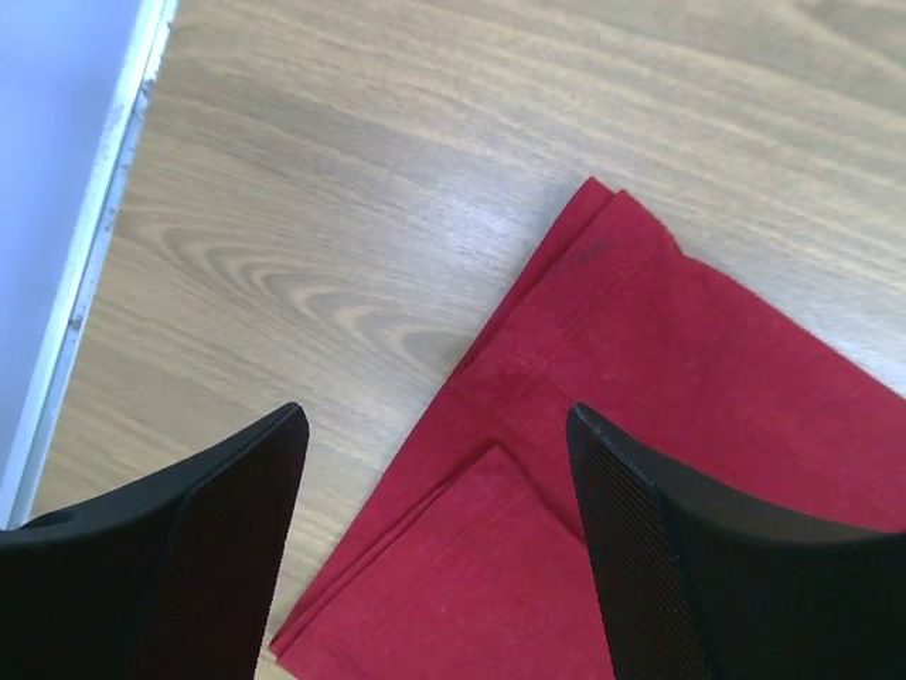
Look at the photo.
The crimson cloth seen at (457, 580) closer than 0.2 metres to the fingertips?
Yes.
